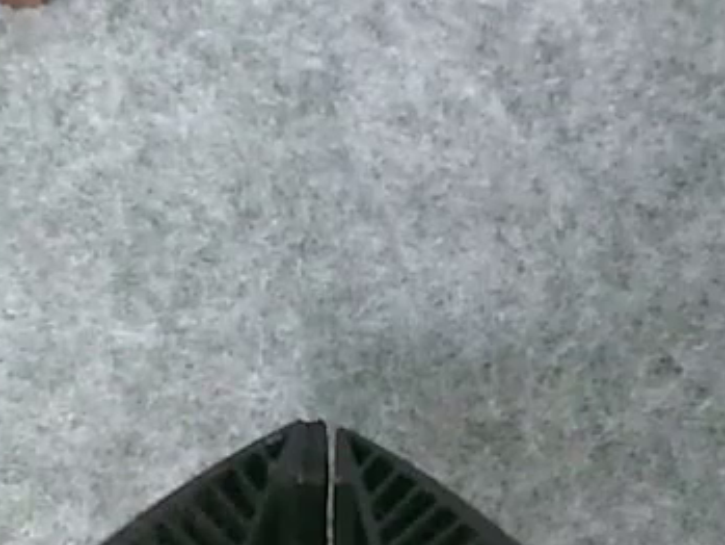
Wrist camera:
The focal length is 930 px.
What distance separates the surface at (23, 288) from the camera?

around 14.5 centimeters

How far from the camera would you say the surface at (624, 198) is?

around 13.9 centimeters

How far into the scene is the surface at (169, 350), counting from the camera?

around 14.2 centimeters

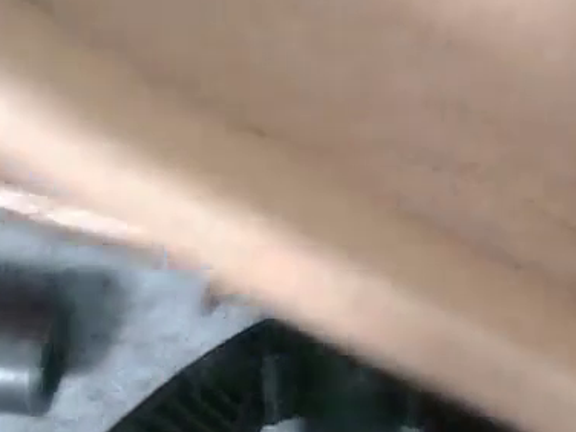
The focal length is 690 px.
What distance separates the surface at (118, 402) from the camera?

around 11.9 centimeters

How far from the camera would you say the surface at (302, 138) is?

around 11.2 centimeters

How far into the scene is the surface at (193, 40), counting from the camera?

around 10.9 centimeters

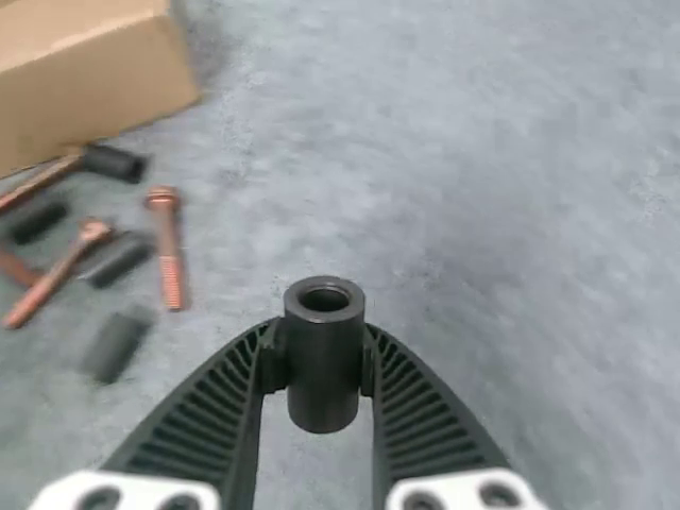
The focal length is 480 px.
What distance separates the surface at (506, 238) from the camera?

around 25.9 centimeters

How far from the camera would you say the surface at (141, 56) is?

around 26.5 centimeters

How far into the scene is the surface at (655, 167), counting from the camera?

around 27.1 centimeters

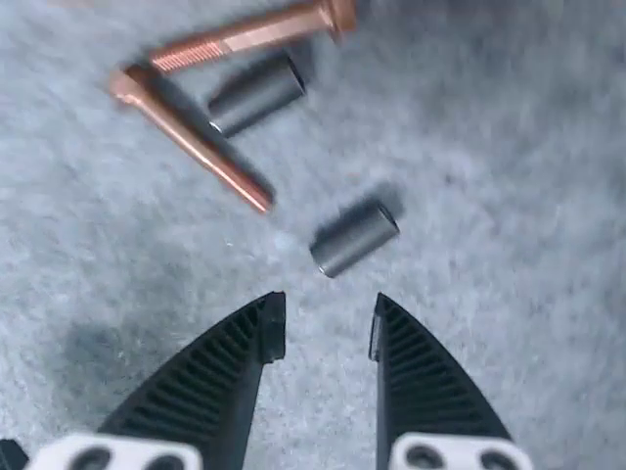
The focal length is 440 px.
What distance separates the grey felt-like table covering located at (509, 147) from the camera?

around 17.3 centimeters

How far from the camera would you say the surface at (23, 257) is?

around 19.8 centimeters

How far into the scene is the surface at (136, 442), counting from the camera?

around 7.4 centimeters

